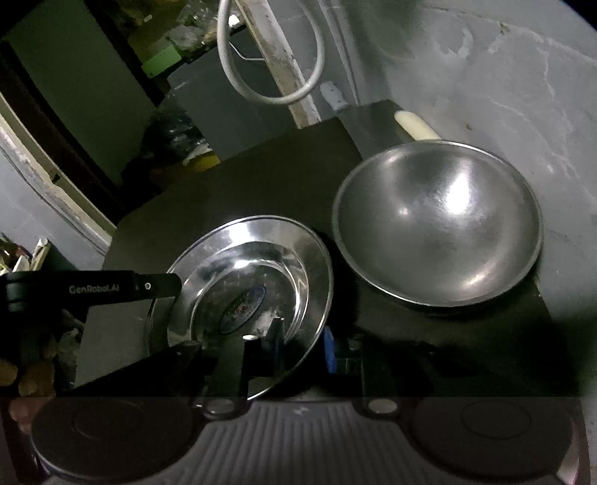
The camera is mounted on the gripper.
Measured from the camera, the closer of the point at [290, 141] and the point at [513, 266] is the point at [513, 266].
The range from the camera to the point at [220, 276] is 0.21 m.
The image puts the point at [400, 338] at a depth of 0.16 m.
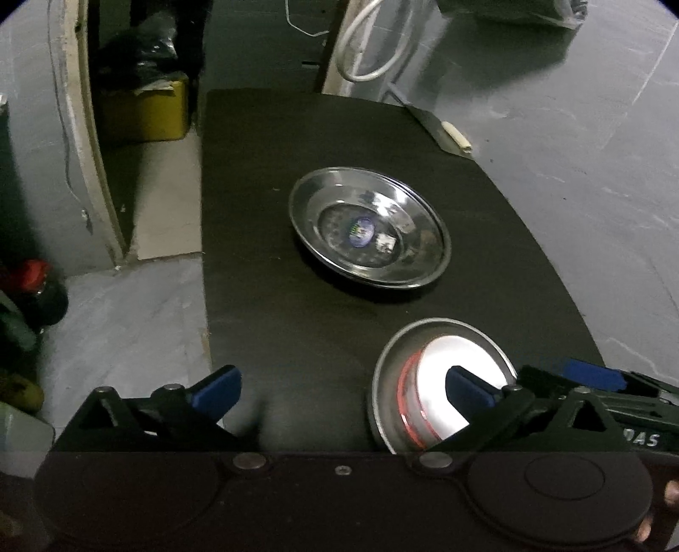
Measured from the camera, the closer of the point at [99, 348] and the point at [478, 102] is the point at [478, 102].
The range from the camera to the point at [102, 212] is 0.79 m.
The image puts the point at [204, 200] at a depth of 0.30 m.
